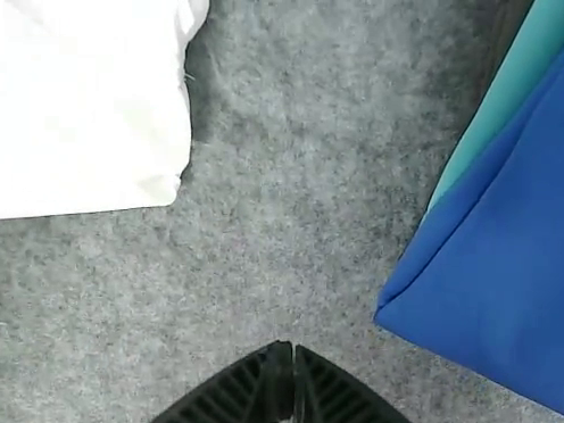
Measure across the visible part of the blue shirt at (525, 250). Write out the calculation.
Actual span ≈ 12.6 cm
Edges: (525, 22), (525, 397)
Apparent span = 397 − 22 = 375 px
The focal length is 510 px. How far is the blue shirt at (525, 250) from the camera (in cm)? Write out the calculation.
Distance = focal length × actual span / apparent span = 510 × 12.6 / 375 = 17.1 cm
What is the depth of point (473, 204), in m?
0.167
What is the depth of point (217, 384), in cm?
11.4
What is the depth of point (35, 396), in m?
0.256
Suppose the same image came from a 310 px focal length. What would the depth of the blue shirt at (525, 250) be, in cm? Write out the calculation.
Distance = focal length × actual span / apparent span = 310 × 12.6 / 375 = 10.4 cm
